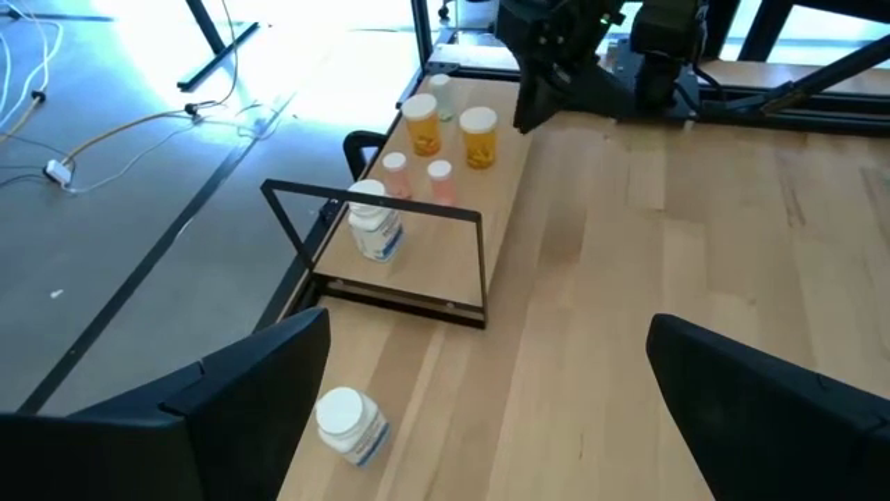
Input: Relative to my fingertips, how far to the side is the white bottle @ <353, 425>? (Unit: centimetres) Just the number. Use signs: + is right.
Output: -8.7
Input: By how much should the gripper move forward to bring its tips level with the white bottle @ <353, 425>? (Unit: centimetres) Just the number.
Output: 19.5
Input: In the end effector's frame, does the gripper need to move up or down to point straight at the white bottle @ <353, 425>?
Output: down
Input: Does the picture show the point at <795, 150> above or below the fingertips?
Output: above
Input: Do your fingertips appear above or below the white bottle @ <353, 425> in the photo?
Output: above
